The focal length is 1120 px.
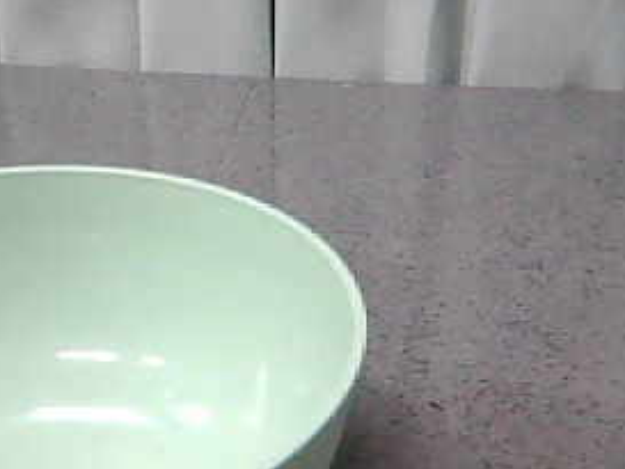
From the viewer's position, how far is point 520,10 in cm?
72.2

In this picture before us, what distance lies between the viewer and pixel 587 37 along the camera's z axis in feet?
2.387

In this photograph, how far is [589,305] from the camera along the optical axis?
0.509 metres

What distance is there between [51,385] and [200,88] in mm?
375

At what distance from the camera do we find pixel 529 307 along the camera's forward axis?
19.91 inches

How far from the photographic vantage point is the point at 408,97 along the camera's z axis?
2.405ft

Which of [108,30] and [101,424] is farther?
[108,30]

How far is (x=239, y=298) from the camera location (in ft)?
1.259

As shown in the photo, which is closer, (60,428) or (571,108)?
(60,428)

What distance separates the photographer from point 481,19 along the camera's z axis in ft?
2.391

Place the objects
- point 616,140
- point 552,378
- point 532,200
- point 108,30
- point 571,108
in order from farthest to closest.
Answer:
point 108,30 → point 571,108 → point 616,140 → point 532,200 → point 552,378

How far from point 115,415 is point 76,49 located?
0.431 metres

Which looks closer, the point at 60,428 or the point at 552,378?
the point at 60,428

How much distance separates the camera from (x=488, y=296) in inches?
20.21

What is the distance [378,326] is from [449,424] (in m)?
0.074

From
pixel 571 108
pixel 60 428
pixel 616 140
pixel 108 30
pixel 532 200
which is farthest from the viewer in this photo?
pixel 108 30

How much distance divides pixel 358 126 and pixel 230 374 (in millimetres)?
327

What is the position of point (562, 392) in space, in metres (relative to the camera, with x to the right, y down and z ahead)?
(0.099, 0.063, 0.449)

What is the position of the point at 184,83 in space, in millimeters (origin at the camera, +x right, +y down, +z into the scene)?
(-85, -100, 754)

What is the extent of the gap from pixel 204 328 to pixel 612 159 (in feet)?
1.114

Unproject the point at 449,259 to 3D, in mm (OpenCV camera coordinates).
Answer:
(66, 12, 543)

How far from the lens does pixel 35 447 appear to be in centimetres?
39.0

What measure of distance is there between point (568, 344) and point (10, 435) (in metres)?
0.234
